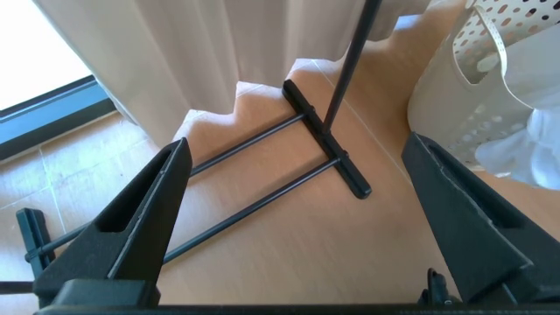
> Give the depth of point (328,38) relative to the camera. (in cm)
82.5 centimeters from the camera.
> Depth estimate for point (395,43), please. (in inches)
Maybe 38.3 inches.
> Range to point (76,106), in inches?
29.8 inches from the camera.
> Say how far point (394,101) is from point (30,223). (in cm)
102.7 centimeters
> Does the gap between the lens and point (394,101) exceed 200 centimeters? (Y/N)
N.
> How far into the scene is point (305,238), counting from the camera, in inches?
About 27.9 inches.
